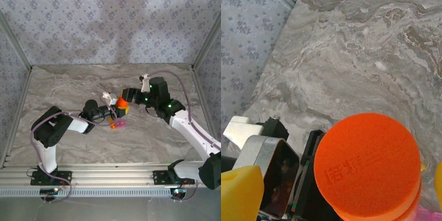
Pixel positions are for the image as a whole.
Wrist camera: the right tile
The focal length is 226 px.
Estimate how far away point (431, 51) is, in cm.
38.7
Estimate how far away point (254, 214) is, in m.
0.09
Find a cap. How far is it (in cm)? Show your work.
Position in the image: (365, 161)
Edges: (313, 170), (420, 170)
Apparent size = 420 - 313 = 107 px
True size ≈ 4.6 cm
Depth = focal length * true size / apparent size = 226 * 4.6 / 107 = 9.7 cm
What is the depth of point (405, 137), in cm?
10.0
